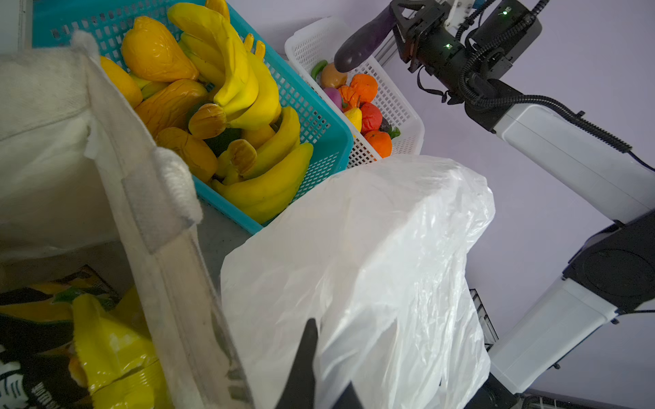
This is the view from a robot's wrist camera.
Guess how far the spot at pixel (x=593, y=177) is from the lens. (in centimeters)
around 27.8 centimetres
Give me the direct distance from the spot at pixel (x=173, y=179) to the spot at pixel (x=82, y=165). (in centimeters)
around 7.6 centimetres
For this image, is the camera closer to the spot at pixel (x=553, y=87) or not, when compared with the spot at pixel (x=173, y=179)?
no
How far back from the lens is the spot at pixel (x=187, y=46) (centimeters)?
around 32.9 centimetres
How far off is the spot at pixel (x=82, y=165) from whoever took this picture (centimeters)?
around 13.1 centimetres
